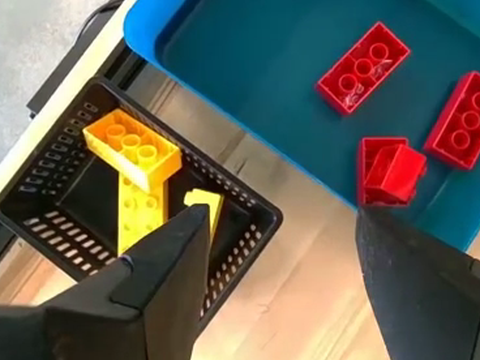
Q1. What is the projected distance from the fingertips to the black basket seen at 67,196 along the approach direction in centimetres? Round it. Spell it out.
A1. Nineteen centimetres.

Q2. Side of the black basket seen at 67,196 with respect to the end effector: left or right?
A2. Left.

